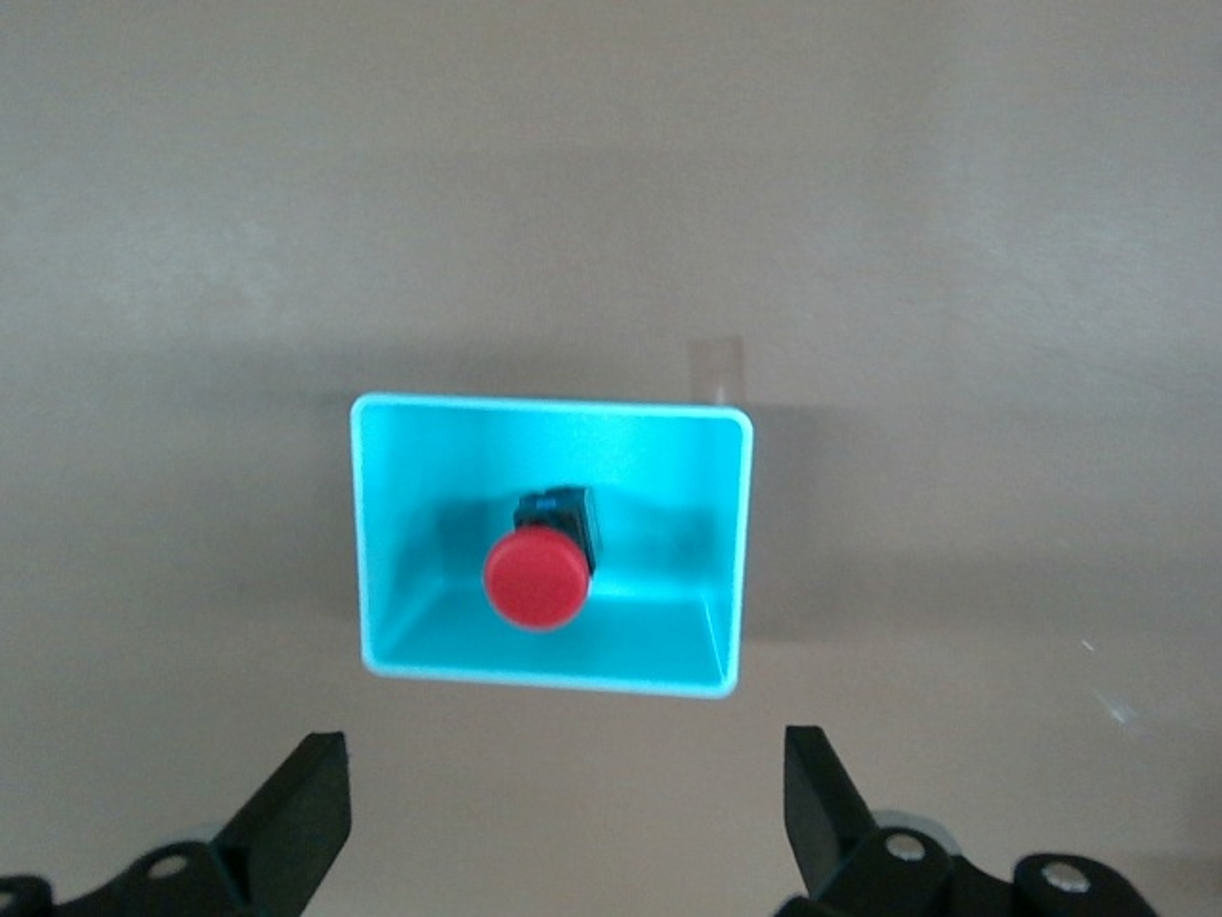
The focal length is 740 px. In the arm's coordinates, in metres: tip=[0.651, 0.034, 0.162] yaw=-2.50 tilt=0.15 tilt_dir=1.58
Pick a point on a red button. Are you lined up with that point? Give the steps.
Red button: at (537, 572)
Going straight down, the gripper lands at: (630, 515)
Offset right in the picture ≈ -0.029 m
Offset up in the picture ≈ 0.001 m
Picture right, in the arm's axes = (cos(yaw), sin(yaw)) = (cos(-2.50), sin(-2.50)) = (-0.801, -0.598)
Picture up, in the arm's axes = (-sin(yaw), cos(yaw)) = (0.598, -0.801)
Move = offset right × picture right + offset up × picture up = -0.029 × (-0.801, -0.598) + 0.001 × (0.598, -0.801) = (0.024, 0.017) m
New position = tip + move = (0.651, 0.034) + (0.024, 0.017) = (0.675, 0.051) m
Length of the move = √(0.024² + 0.017²) = 0.029 m
Lined up (within 0.02 m)? 0.029 ≥ 0.02, so no
